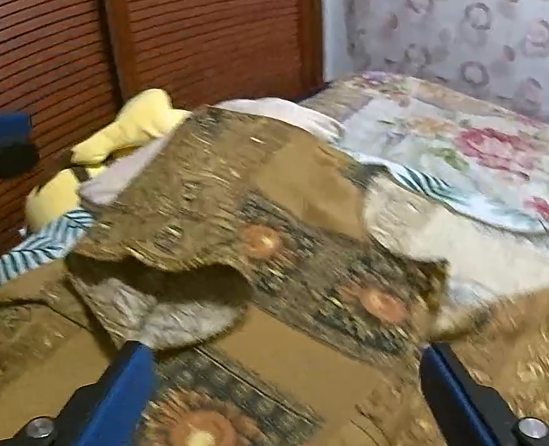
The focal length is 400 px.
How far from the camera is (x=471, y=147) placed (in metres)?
1.034

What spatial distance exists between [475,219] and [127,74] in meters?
0.808

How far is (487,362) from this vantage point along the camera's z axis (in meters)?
0.206

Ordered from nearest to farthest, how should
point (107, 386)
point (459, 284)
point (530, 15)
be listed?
point (107, 386) → point (459, 284) → point (530, 15)

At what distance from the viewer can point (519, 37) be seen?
1535mm

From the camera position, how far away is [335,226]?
0.314 meters

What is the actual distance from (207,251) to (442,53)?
2.065 metres

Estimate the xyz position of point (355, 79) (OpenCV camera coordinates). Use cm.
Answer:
(29.4, -53.2, 138.8)

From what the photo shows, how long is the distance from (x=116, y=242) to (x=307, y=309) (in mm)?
149

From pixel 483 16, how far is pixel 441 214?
6.176 ft

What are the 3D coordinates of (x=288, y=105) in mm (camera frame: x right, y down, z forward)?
(16, -136, 448)

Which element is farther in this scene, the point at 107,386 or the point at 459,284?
the point at 459,284

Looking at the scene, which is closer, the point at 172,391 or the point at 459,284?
the point at 172,391

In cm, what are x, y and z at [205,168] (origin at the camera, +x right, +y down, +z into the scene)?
(-6.2, -4.9, 35.0)

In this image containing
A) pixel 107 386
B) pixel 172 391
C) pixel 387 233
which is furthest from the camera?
pixel 387 233

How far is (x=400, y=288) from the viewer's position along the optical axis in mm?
260

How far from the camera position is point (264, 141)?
37.4cm

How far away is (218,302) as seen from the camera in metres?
0.259

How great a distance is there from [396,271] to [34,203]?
1.920 ft

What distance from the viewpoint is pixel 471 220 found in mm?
314

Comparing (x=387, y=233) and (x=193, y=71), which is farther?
(x=193, y=71)

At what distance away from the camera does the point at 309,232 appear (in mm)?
309
